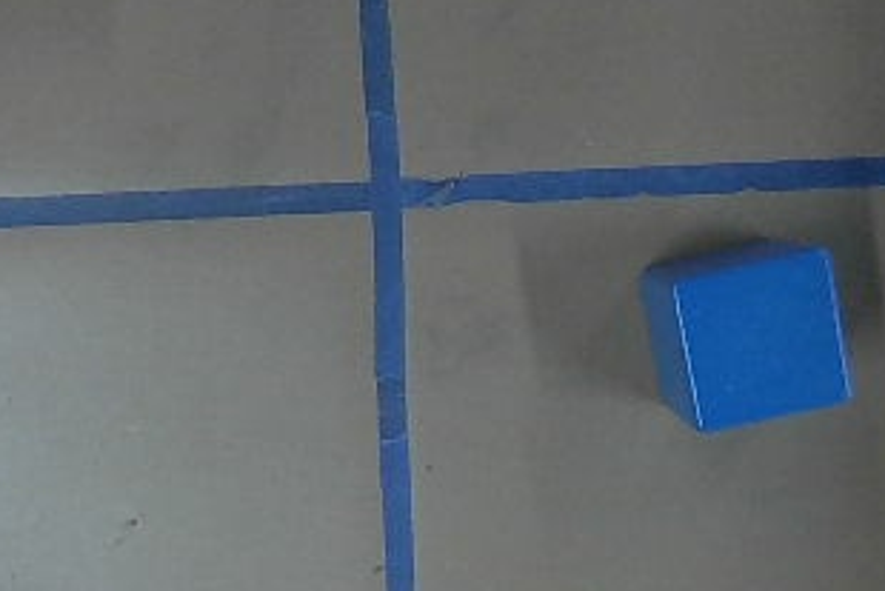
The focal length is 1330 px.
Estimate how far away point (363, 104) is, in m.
0.442
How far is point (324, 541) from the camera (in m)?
0.471
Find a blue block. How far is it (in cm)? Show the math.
Position in the image: (749, 341)
Edge pixels: (656, 352), (838, 316)
Apparent span = sqrt((838 - 656)^2 + (352 - 316)^2) = 186 px
Real span ≈ 5.7 cm
Distance from the camera = focal length * real span / apparent span = 1330 * 5.7 / 186 = 40.8 cm
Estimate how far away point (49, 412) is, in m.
0.461
